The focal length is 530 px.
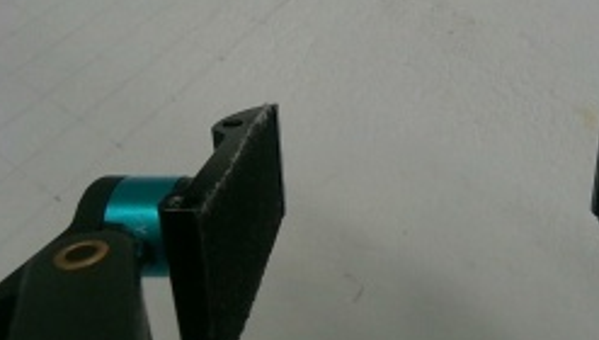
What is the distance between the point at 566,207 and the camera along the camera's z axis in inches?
5.91

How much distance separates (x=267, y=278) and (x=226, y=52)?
0.304 ft

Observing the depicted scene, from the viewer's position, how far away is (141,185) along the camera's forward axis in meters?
0.086

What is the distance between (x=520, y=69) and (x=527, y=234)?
0.067m

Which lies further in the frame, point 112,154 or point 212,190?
point 112,154

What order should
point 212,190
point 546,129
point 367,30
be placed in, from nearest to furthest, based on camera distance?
point 212,190 → point 546,129 → point 367,30

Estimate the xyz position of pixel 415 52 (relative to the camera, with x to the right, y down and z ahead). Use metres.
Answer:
(0.044, -0.044, 0.192)

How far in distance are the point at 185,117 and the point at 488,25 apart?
0.119 meters

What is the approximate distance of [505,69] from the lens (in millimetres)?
182

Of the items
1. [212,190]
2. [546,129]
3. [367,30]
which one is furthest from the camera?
[367,30]

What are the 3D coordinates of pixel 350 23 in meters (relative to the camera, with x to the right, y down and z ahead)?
(0.020, -0.058, 0.205)

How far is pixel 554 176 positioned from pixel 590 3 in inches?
3.53

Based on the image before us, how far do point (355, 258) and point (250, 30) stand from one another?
104mm

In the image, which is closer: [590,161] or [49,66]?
[590,161]

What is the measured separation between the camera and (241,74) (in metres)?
0.196

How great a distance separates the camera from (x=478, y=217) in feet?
0.500

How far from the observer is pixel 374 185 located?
6.42 inches

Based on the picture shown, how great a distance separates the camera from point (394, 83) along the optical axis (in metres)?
0.185

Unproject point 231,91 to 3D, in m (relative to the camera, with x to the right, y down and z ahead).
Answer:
(-0.024, -0.028, 0.193)

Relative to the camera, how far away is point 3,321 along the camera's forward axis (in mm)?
73

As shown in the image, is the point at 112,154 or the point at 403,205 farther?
the point at 112,154

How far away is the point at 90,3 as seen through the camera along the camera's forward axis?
22.8 cm

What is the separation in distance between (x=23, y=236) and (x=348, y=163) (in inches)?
3.83
